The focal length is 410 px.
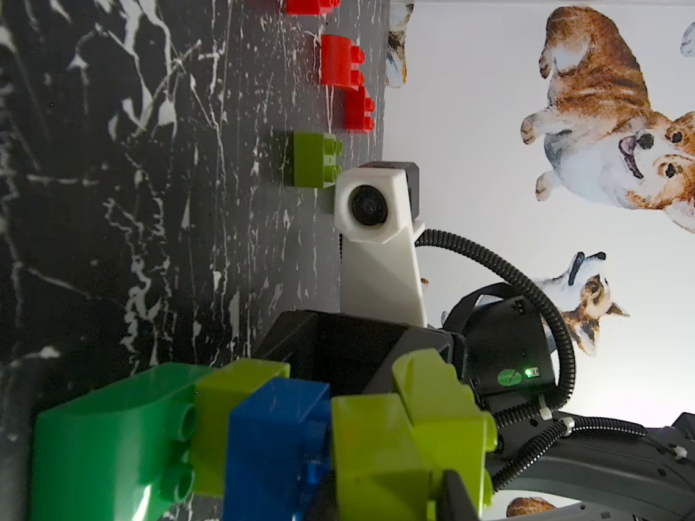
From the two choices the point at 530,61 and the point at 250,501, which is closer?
the point at 250,501

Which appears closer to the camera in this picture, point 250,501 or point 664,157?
point 250,501

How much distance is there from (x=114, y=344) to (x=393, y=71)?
0.724 metres

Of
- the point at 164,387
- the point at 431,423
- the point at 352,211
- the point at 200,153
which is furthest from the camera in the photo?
the point at 352,211

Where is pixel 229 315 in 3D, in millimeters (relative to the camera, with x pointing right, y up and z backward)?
(-52, -23, -188)

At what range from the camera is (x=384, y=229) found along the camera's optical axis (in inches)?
7.40

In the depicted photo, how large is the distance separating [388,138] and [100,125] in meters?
0.678

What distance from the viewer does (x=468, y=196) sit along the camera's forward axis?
2.395ft

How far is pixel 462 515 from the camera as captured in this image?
76mm

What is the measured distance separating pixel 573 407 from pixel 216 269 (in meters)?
0.760

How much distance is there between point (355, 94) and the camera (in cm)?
37.5

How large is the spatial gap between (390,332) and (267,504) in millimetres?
98

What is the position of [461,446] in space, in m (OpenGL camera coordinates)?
(0.028, -0.042, -0.096)

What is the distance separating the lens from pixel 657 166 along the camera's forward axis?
660 mm

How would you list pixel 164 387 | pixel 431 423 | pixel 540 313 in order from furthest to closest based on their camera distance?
pixel 540 313, pixel 164 387, pixel 431 423

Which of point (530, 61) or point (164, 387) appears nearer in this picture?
point (164, 387)

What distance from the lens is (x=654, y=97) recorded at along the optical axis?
2.147 feet

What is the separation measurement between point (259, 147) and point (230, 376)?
115 mm

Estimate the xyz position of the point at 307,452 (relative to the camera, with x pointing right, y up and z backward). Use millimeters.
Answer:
(-10, -45, -104)

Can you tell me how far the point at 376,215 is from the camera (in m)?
0.190

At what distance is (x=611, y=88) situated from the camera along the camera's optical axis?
66.8 centimetres

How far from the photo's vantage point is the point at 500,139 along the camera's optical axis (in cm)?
71.1

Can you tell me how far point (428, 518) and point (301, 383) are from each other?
5.5cm
